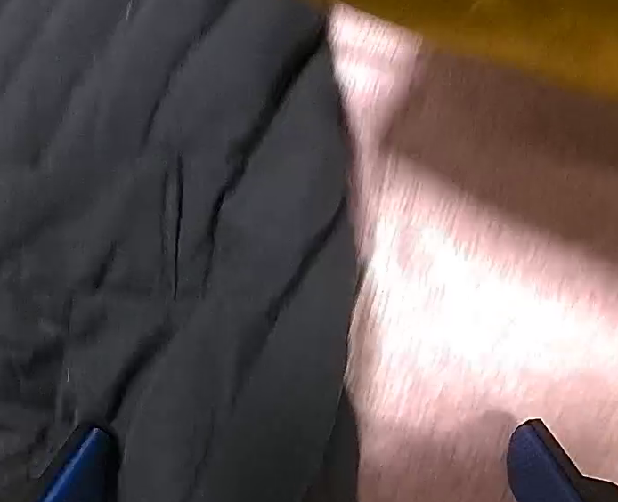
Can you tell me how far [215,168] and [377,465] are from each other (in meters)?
0.102

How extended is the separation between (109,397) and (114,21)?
118mm

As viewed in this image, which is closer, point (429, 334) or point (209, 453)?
point (209, 453)

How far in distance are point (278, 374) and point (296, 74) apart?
0.287 ft

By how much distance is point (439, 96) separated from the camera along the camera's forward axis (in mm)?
175

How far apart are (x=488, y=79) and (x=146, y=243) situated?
122 millimetres

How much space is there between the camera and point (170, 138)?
0.491ft

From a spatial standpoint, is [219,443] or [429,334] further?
[429,334]

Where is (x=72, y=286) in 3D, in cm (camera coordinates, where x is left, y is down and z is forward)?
(6.9, 1.0, 15.0)

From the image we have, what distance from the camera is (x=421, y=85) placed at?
0.582 feet

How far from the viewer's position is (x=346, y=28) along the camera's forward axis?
0.187m

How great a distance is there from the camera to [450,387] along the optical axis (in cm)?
16.3

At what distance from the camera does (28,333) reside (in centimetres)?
15.3

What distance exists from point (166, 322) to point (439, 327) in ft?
0.270

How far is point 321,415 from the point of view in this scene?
0.128 metres

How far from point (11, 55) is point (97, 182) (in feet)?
0.230

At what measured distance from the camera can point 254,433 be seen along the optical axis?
0.128 metres

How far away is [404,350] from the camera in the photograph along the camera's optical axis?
0.167 meters

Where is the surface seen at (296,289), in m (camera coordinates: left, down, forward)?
(0.003, 0.010, 0.136)

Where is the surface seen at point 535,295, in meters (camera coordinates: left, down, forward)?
(-0.071, 0.013, 0.161)
